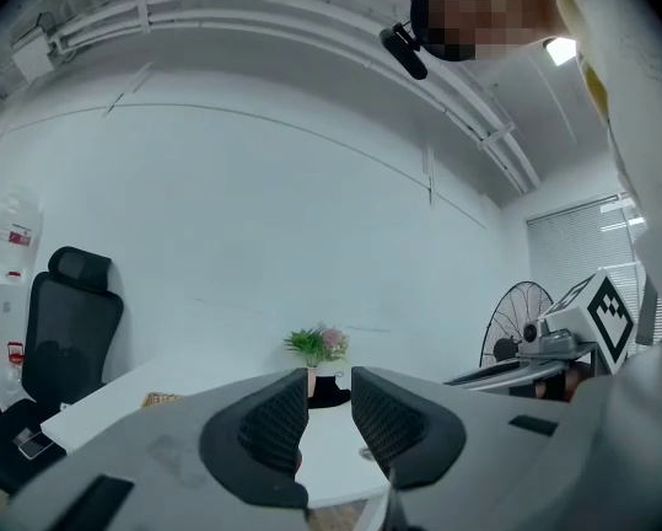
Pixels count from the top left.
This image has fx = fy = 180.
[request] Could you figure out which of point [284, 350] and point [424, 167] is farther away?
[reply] point [424, 167]
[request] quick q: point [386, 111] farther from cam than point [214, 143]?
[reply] Yes.
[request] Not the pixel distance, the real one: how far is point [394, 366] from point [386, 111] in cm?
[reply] 196.3
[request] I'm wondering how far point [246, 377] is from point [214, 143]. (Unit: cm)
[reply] 119.3
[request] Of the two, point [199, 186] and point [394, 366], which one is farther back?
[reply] point [394, 366]
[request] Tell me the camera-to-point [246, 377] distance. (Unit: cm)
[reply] 68.0
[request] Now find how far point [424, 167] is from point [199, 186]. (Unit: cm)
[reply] 156.1
